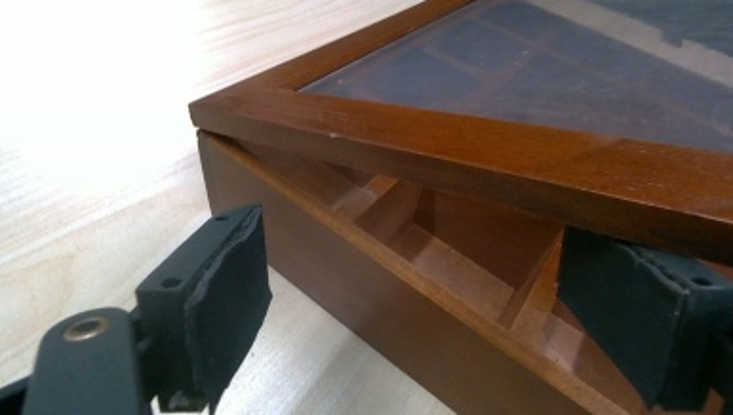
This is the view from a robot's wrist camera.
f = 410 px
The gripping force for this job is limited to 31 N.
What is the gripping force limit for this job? 31 N
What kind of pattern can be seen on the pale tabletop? Light wood grain
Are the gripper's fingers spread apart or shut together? Spread apart, open
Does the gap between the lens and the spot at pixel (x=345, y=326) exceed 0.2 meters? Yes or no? no
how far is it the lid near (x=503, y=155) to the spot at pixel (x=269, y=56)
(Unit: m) 0.250 meters
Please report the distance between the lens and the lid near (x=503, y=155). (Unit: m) 0.086 meters
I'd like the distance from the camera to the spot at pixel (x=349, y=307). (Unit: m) 0.154 meters
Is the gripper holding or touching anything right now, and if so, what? Its right finger appears to be under the raised lid of the wooden box, but nothing is gripped between the fingers.
